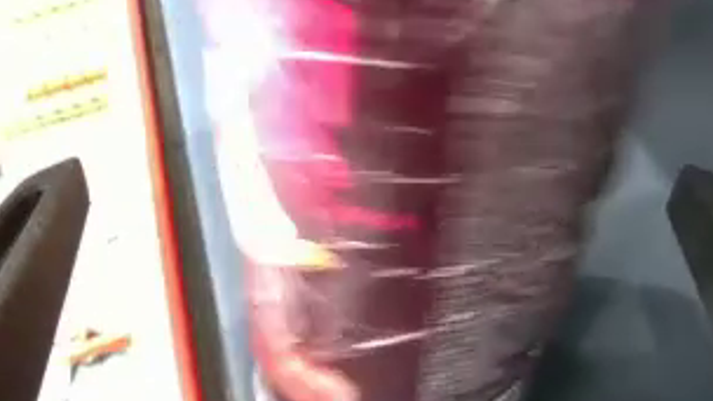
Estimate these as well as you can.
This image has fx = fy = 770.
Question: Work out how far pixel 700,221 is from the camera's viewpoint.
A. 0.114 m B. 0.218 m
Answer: A.

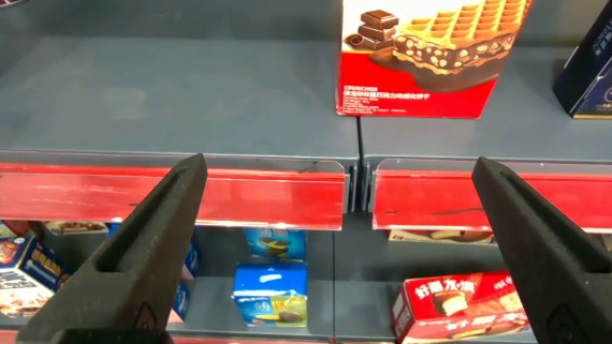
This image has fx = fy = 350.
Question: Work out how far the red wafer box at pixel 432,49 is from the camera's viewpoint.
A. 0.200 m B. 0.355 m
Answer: A.

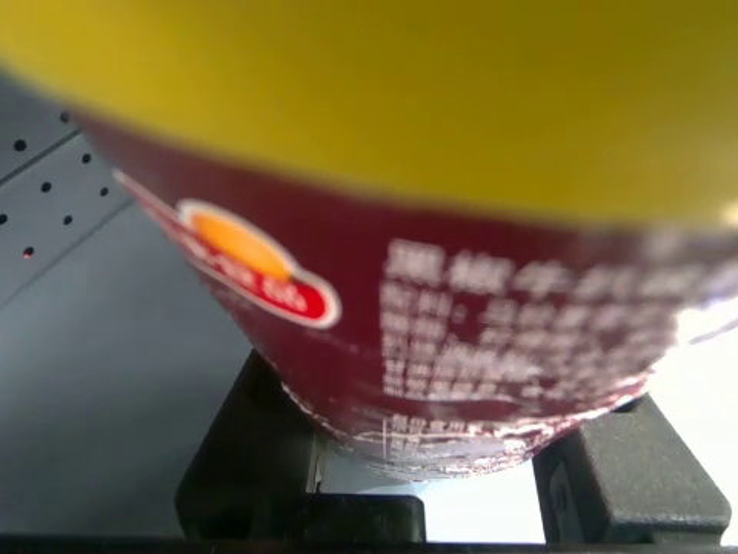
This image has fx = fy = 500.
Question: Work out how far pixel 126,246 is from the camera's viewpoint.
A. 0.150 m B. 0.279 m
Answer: B.

